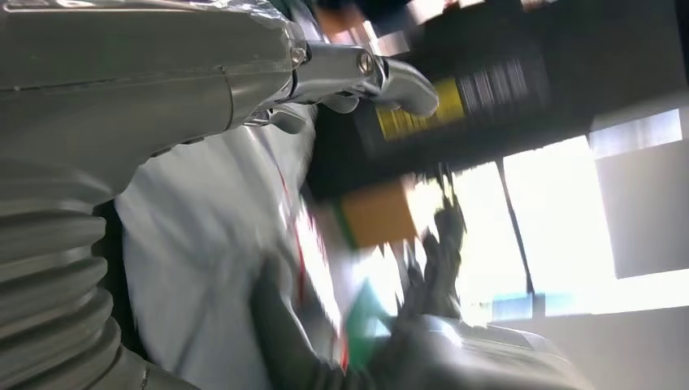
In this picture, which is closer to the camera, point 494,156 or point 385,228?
point 494,156

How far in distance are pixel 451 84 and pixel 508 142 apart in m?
0.081

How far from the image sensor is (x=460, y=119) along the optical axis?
354 mm

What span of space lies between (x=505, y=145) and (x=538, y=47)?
3.63 inches

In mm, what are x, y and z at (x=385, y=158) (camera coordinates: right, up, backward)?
(44, 44, -390)

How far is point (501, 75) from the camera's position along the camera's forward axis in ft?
1.085

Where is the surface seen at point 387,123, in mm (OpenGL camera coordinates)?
(45, 80, -377)

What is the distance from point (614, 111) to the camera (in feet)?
1.019

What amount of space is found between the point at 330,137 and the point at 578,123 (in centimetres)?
24.7

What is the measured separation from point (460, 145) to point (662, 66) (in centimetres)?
17.3

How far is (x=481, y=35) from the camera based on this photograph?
0.327 m

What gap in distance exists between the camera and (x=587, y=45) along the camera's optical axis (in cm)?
30.4

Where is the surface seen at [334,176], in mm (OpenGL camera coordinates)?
(-14, 25, -415)

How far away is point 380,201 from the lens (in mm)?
542

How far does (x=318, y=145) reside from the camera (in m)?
0.410

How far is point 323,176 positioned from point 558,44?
267mm

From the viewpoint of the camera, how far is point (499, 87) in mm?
334

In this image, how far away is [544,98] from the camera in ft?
1.067

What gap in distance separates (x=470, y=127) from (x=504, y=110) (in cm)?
3.5
